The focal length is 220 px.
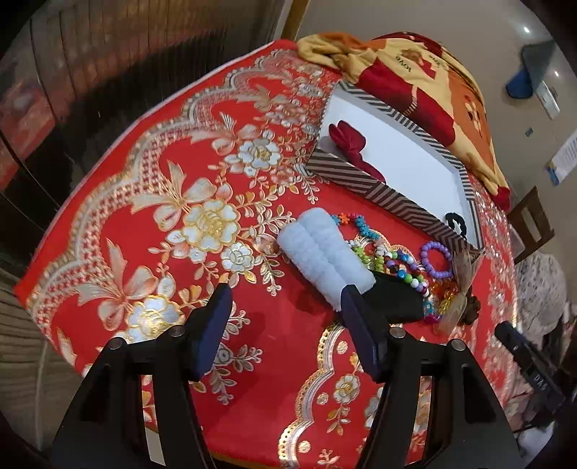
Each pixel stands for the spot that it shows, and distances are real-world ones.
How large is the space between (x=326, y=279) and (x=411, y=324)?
0.138 m

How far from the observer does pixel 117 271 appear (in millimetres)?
151

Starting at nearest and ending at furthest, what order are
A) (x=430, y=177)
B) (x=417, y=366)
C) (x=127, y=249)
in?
(x=417, y=366) → (x=127, y=249) → (x=430, y=177)

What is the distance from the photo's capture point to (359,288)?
15.9 centimetres

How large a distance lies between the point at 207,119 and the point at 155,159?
8.7 centimetres

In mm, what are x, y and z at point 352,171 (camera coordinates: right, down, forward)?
(71, -69, 223)

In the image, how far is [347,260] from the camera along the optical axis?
0.163 meters

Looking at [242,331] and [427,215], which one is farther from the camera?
[427,215]

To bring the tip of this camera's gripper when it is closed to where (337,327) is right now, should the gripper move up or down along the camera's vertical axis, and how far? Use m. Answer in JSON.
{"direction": "down", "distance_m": 0.048}

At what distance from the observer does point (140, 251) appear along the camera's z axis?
164 mm

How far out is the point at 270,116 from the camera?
27.1cm

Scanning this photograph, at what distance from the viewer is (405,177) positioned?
30.2 centimetres

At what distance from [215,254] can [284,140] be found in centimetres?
16.4

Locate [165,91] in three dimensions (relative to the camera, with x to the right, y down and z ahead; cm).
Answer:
(-24.4, -29.4, 33.3)

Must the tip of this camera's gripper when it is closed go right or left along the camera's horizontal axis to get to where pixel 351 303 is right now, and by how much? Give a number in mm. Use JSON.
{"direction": "right", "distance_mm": 32}

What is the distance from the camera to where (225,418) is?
0.427 feet

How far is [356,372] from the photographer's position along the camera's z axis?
0.569ft

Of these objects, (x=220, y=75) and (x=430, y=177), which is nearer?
(x=220, y=75)

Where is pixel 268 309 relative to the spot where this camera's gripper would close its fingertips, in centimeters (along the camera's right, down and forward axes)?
(-1.4, 2.6, 4.7)

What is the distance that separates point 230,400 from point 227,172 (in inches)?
8.40

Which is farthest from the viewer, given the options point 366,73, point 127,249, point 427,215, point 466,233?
point 366,73

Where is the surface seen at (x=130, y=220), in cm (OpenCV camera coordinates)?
(-14.5, -1.5, 17.1)

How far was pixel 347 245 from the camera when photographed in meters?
0.172

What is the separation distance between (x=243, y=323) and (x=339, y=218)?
14.0cm

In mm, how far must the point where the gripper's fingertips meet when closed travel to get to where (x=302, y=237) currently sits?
55

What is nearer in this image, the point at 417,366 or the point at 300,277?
the point at 417,366

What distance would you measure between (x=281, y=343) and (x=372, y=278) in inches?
3.59
